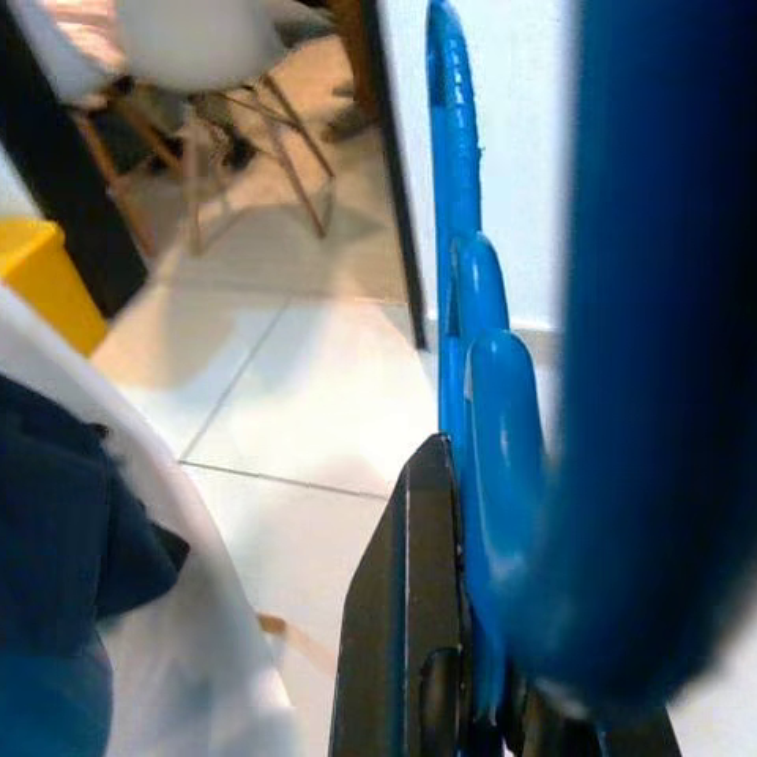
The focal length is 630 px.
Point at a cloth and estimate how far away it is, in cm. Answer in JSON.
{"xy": [33, 544], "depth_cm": 27.1}
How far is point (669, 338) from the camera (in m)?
0.085
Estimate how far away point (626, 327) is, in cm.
4.7
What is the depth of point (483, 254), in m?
0.107
